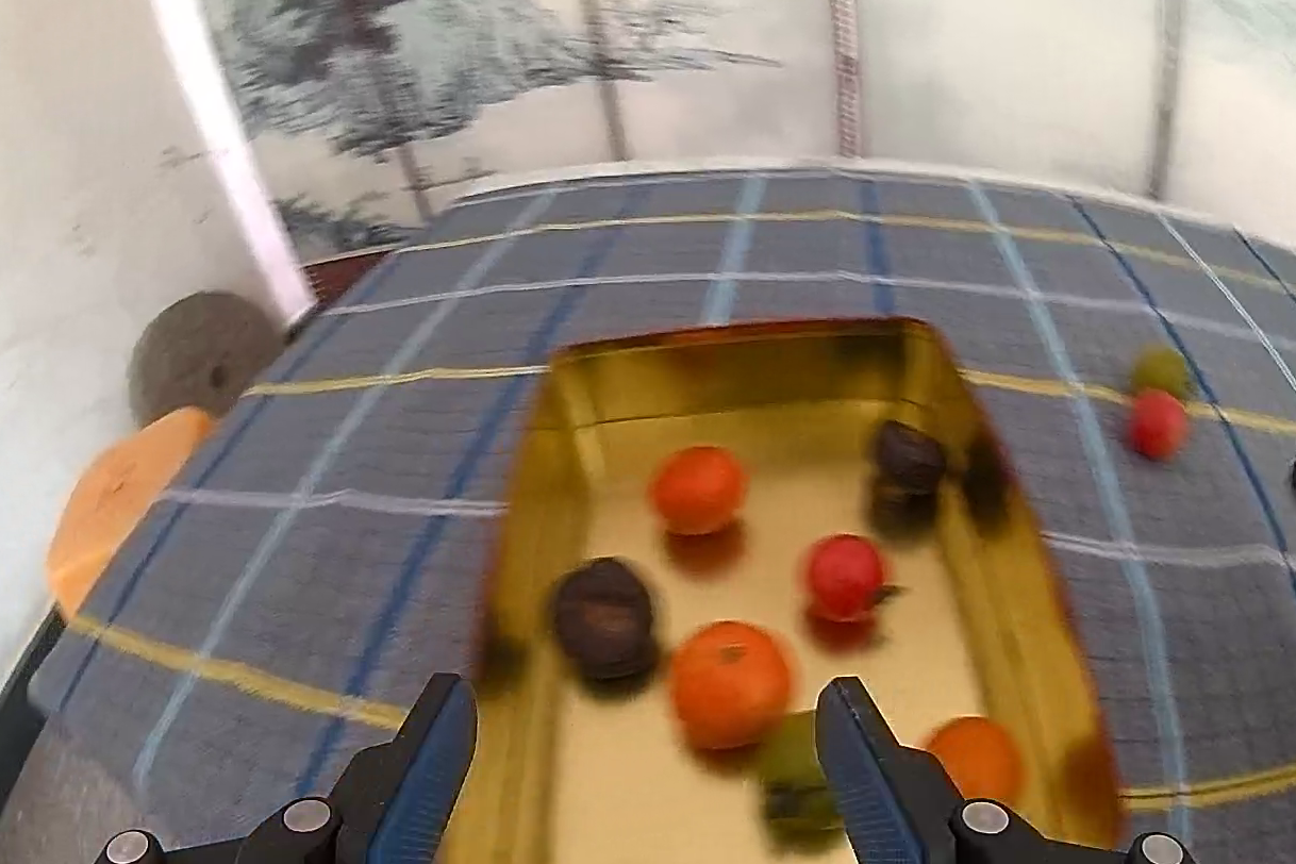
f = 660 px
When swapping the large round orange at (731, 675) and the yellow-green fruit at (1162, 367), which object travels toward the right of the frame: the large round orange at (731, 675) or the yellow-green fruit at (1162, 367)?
the large round orange

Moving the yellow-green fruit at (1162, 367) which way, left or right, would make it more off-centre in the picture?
right

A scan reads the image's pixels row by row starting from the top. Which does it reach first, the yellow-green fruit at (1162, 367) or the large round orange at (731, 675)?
the yellow-green fruit

